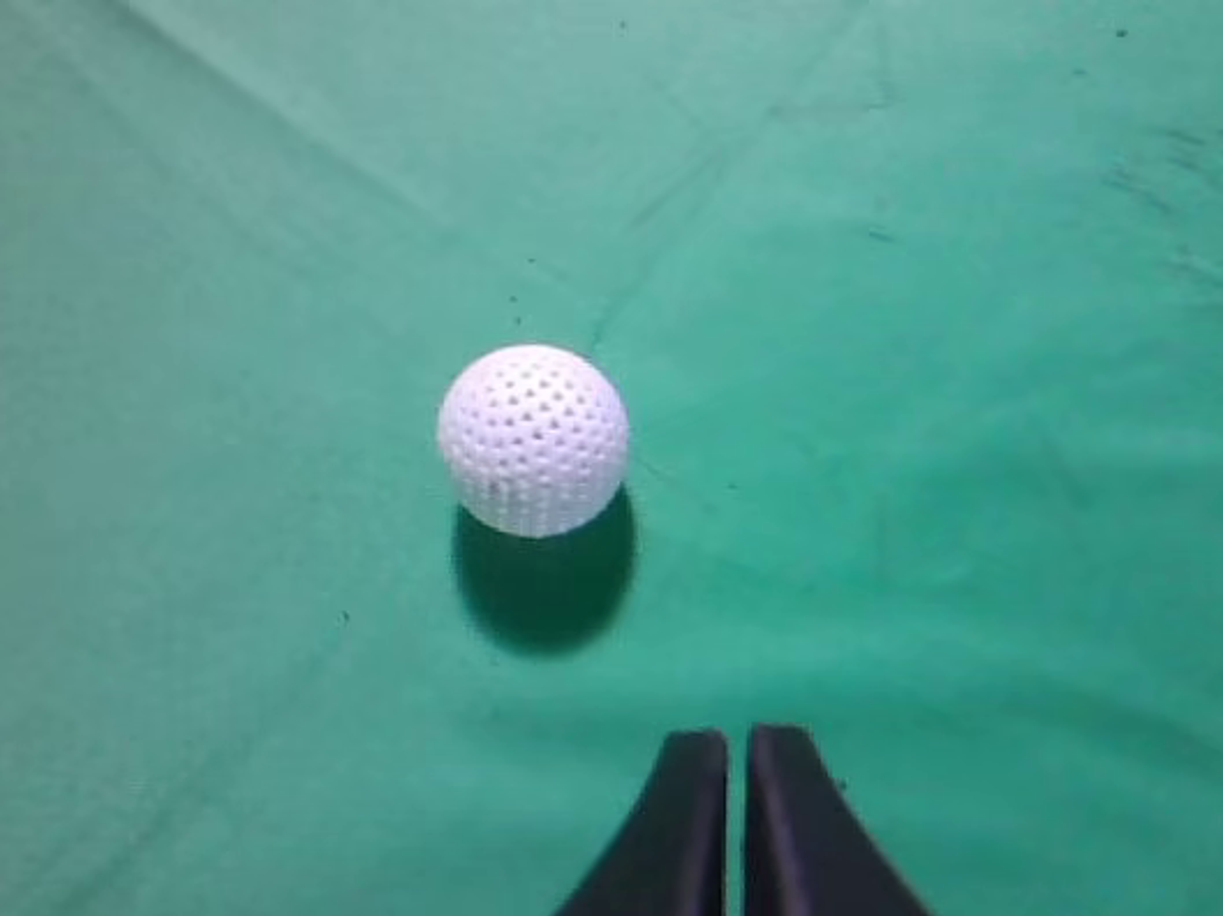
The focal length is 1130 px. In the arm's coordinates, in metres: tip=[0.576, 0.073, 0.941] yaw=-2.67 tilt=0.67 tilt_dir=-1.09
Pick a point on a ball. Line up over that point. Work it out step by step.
Ball: pixel (532, 422)
Spot straight below the gripper: (736, 844)
Gap right in the image: about -0.041 m
Gap up in the image: about 0.078 m
Image right, in the arm's axes = (cos(yaw), sin(yaw)) = (cos(-2.67), sin(-2.67)) = (-0.891, -0.454)
Image up, in the arm's axes = (-sin(yaw), cos(yaw)) = (0.454, -0.891)
Move = gap right * image right + gap up * image up = -0.041 * (-0.891, -0.454) + 0.078 * (0.454, -0.891) = (0.072, -0.051) m
Goal = tip + move = (0.576, 0.073) + (0.072, -0.051) = (0.648, 0.022) m
Length of the move = sqrt(0.072^2 + (-0.051)^2) = 0.088 m
Lined up before moving (within 0.02 m)? 0.088 >= 0.02, so no
